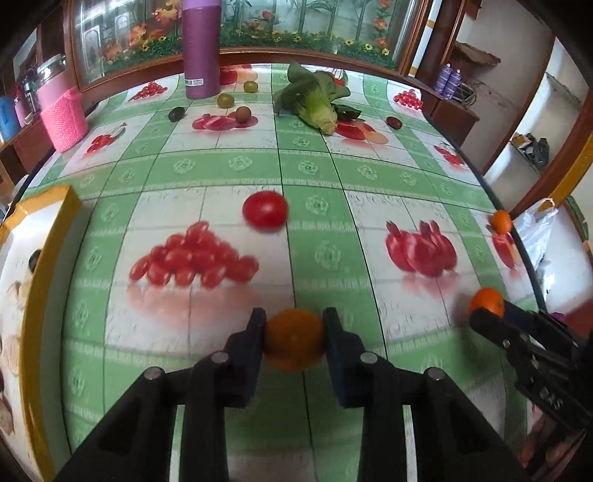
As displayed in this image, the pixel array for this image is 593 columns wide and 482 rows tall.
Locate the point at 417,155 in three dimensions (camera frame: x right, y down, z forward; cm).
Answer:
(18.5, -14.9, 27.9)

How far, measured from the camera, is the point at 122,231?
0.151 meters

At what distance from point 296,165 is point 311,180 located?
0.96 inches

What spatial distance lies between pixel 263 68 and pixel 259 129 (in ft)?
0.759

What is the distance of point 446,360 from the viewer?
5.21 inches

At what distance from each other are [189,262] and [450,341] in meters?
0.208

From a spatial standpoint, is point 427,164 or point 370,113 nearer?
point 427,164

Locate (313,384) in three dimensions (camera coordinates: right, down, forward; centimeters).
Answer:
(1.2, 7.6, 11.9)

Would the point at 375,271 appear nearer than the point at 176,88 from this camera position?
Yes

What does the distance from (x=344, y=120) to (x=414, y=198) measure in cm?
16.9

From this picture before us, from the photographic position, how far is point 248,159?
0.211m

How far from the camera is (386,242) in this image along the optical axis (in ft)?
0.593

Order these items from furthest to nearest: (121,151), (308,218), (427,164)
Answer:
(427,164)
(121,151)
(308,218)

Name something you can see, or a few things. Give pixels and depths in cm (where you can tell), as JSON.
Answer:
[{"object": "yellow-rimmed box", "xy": [45, 208]}, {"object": "purple bottle", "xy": [202, 48]}, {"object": "leafy green vegetable", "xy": [315, 100], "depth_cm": 23.8}, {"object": "red tomato", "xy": [265, 211], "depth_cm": 14.9}, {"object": "pink knitted holder", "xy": [67, 119]}]

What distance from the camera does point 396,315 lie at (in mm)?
148

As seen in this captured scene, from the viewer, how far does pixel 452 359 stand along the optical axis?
133mm

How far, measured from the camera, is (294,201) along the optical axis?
18.8cm

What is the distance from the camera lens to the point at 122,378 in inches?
3.88
